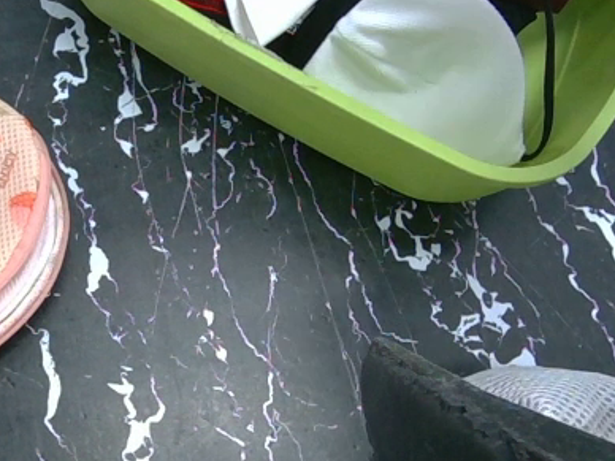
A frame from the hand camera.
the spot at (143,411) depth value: 13.7 inches
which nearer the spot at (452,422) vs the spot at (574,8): The spot at (452,422)
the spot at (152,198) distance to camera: 15.7 inches
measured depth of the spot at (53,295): 14.1 inches
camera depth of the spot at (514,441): 3.6 inches
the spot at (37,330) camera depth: 13.7 inches
